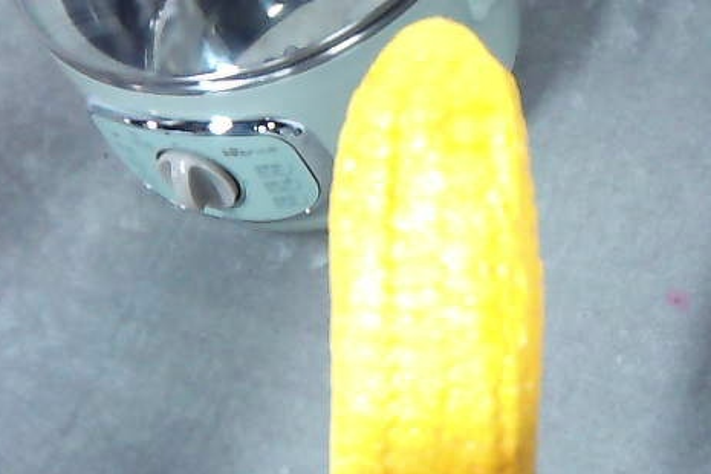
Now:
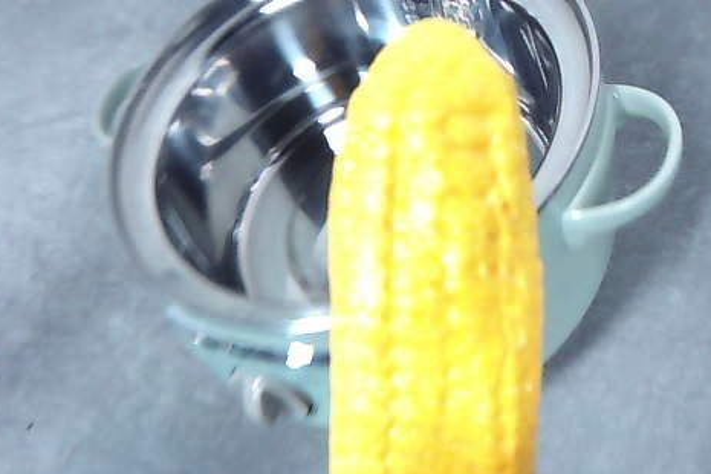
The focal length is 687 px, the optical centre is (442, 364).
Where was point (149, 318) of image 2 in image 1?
[65, 156]
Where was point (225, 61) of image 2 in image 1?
out of view
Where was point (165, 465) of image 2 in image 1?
[98, 290]
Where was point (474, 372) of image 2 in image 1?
moved
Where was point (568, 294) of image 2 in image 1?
hidden
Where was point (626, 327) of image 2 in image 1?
[533, 130]
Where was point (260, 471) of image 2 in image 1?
[194, 287]
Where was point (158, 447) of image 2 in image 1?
[88, 274]
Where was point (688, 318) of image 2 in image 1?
[590, 118]
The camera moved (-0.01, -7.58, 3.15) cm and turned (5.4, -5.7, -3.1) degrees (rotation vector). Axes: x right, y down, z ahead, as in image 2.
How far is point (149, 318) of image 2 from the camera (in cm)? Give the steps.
Match in image 1: (65, 156)
Lens distortion: small
Without the rotation = (65, 156) rotated by (-5.4, 5.7, 3.1) degrees = (166, 216)
Shift in y = 216 - 318 = -102 px
Pixels from centre = 216 - 364 = -148 px
Depth = (focal length × move down - pixels from centre × move ahead) / shift = (687 × (-7.58) - (-148) × 3.15) / (-102) = (-5207.46 - (-466.2)) / (-102) = -4741.26 / (-102) = 46.5 cm
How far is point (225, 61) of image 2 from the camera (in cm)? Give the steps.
Match in image 1: out of view, so can't triangulate
Depth ≈ 36.6 cm
